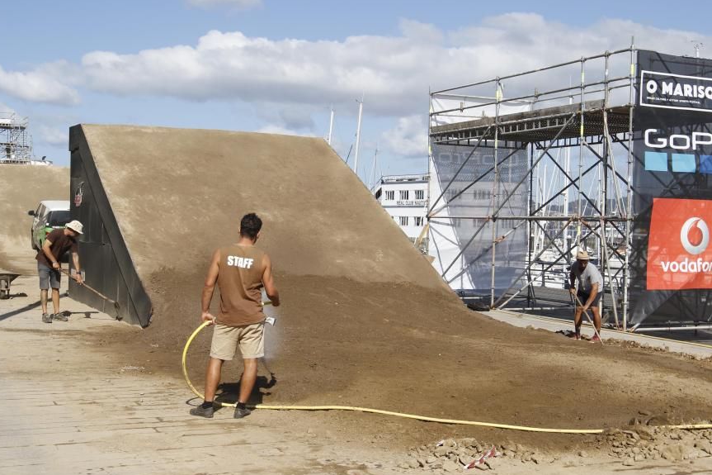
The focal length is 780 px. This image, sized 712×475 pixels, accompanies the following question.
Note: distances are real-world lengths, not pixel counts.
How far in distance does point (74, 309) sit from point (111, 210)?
2369mm

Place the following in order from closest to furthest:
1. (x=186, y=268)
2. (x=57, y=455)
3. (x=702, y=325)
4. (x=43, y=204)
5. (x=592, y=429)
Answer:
(x=57, y=455)
(x=592, y=429)
(x=186, y=268)
(x=702, y=325)
(x=43, y=204)

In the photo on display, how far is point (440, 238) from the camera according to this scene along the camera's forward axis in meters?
21.6

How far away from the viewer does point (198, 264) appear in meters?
13.0

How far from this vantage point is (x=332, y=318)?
11756mm

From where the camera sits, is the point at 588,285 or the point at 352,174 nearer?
the point at 588,285

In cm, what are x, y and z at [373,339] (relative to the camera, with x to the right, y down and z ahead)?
(24, 144, 1105)

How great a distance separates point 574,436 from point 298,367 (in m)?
3.62

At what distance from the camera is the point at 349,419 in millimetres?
7124

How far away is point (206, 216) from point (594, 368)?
7.78m

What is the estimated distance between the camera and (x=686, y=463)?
6.12m

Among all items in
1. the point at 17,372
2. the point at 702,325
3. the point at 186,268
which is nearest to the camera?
the point at 17,372

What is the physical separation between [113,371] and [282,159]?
8459 millimetres

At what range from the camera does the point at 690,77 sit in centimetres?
1597

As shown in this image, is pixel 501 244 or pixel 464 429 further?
pixel 501 244

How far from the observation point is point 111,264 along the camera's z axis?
535 inches

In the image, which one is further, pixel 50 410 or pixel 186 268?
pixel 186 268

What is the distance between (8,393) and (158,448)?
260 cm

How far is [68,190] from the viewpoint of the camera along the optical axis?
110 feet

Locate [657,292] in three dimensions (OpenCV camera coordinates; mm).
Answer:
(6023, 1107, 15789)

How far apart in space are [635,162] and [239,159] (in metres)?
7.95

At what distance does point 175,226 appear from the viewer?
543 inches

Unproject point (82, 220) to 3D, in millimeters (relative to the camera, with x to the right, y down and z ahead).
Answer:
(-5423, -328, 15451)
